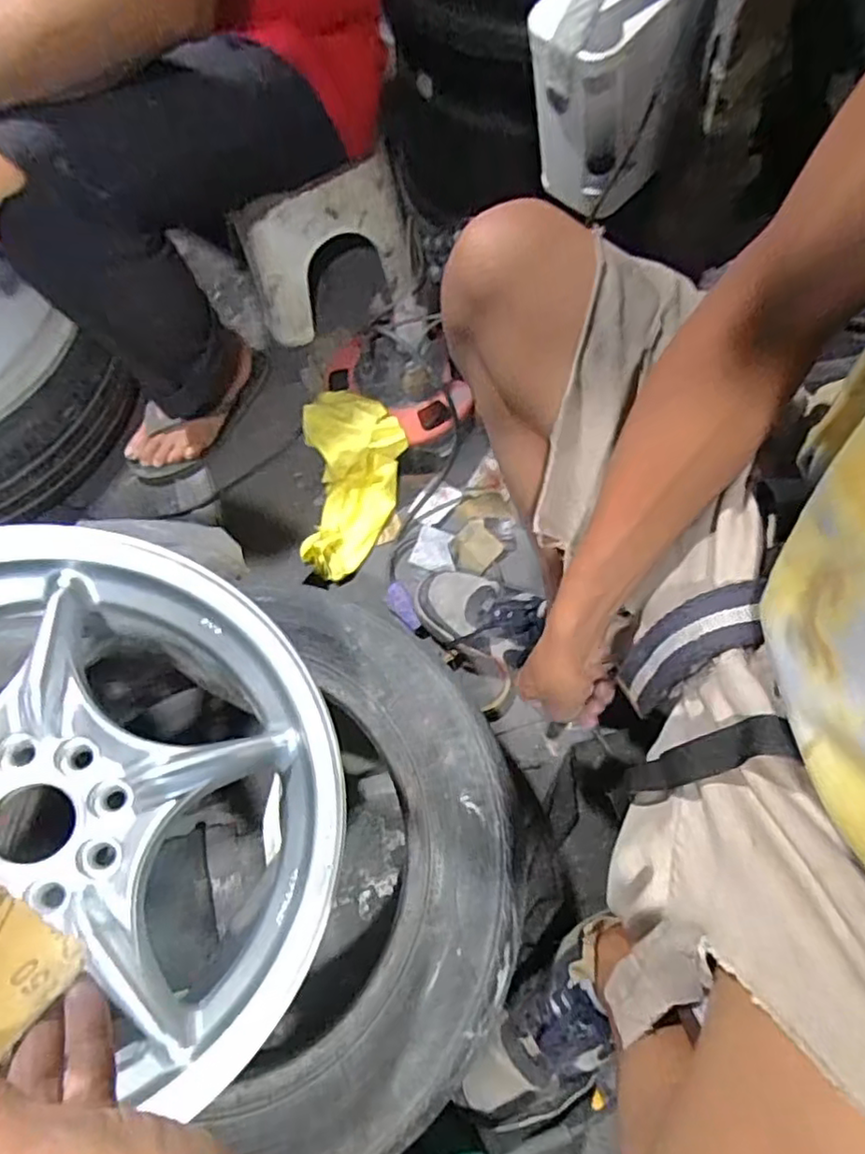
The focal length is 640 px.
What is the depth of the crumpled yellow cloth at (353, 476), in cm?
82.1
